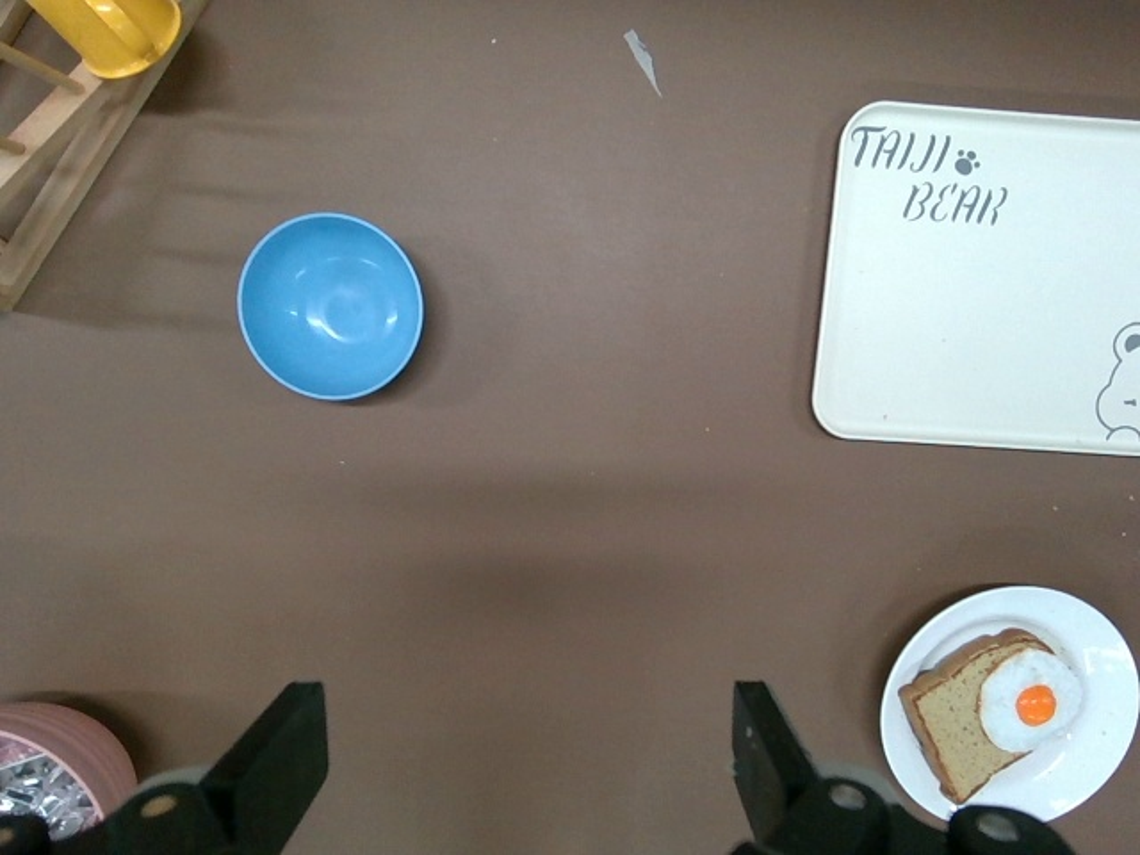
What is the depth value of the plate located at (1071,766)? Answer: It's about 0.603 meters away.
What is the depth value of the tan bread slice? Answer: It's about 0.575 meters away.
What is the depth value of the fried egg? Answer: It's about 0.573 meters away.
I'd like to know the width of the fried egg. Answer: Just about 0.088 meters.
